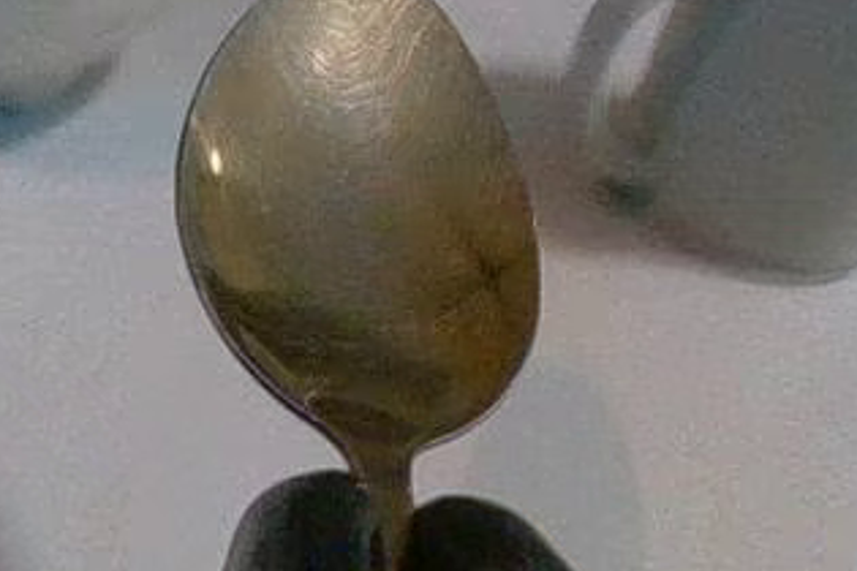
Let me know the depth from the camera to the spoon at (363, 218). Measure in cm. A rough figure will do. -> 12
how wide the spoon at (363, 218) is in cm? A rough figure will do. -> 5
